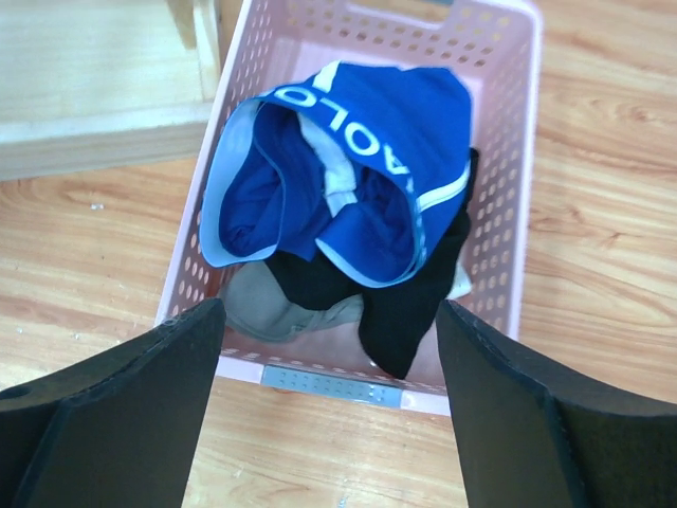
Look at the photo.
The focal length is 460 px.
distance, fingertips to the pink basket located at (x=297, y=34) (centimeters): 31.7
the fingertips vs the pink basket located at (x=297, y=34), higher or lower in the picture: lower
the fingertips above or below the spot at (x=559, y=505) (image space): above
